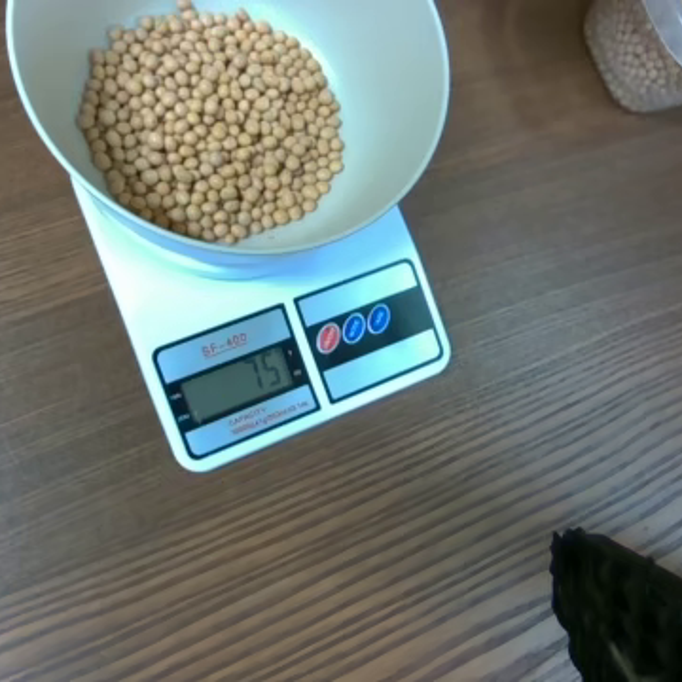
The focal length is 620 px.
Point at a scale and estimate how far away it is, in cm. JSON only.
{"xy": [271, 351], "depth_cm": 29.9}
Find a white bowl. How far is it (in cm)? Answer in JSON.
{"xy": [377, 40], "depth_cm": 27.7}
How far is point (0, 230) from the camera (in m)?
0.300
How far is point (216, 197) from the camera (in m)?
0.272
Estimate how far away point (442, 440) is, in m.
0.329
